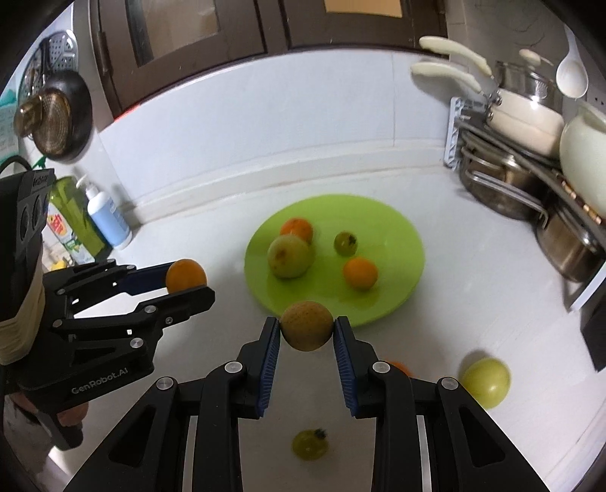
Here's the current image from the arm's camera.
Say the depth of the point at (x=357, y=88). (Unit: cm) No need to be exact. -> About 32 cm.
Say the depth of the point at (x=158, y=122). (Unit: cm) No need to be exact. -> About 31 cm.
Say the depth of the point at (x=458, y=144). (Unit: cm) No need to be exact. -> About 36 cm.
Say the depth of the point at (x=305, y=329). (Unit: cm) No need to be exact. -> About 11 cm.
